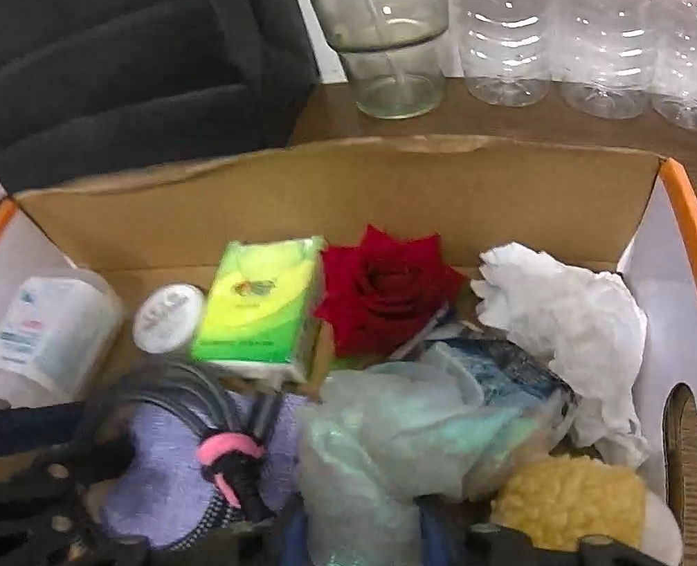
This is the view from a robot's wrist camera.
1. quick check: point (232, 493) or point (382, 159) closer to cam?
point (232, 493)
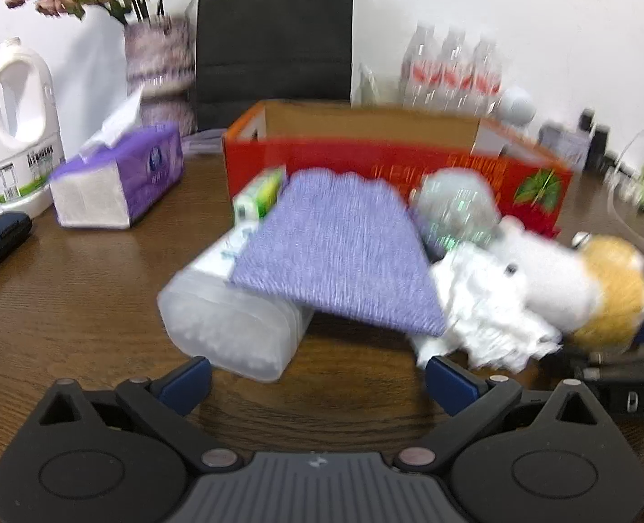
2. quick check: point (390, 167) or point (431, 380) closer to cam?
point (431, 380)
